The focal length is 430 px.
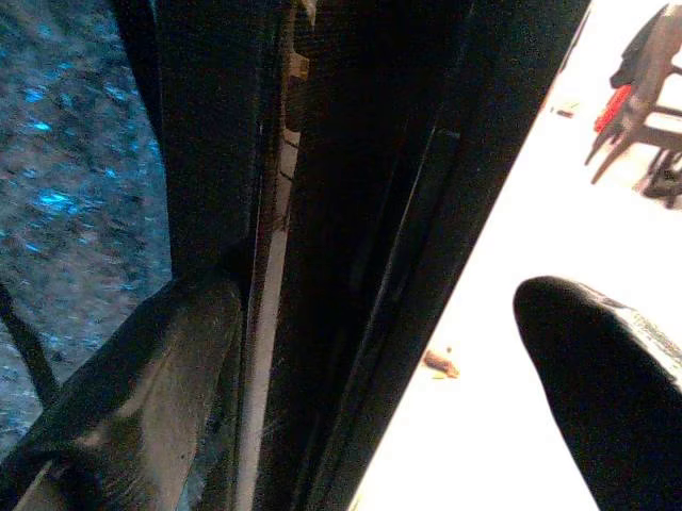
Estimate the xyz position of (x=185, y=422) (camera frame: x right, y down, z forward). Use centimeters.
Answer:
(-2.5, 2.8, 7.1)

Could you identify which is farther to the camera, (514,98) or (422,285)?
(422,285)

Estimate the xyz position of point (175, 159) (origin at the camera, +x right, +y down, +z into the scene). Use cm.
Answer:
(-3.2, -1.9, 8.4)

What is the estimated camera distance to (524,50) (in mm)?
84

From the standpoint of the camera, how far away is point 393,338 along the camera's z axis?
14.0 cm

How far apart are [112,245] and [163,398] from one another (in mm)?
60

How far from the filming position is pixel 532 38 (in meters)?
0.083

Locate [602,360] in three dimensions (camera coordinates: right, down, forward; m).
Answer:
(0.045, 0.018, 0.073)

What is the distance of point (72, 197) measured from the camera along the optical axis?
10.2 cm

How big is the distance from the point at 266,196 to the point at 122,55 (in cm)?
3.9

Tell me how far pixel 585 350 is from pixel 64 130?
0.373 ft

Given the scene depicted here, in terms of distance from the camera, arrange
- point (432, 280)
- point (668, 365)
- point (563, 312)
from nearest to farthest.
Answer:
point (668, 365)
point (563, 312)
point (432, 280)

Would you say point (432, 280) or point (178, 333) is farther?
point (432, 280)

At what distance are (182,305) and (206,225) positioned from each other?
2.5 cm

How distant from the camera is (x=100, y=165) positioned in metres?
0.095

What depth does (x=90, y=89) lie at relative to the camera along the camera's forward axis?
0.087 metres

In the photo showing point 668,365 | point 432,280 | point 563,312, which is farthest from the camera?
point 432,280

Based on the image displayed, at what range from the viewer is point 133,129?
89 mm

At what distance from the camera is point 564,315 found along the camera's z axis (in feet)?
0.276

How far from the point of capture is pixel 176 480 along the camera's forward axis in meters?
0.070

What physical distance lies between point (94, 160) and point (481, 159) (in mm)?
88

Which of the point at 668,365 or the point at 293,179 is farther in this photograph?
the point at 293,179

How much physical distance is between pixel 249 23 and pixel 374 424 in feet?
0.474
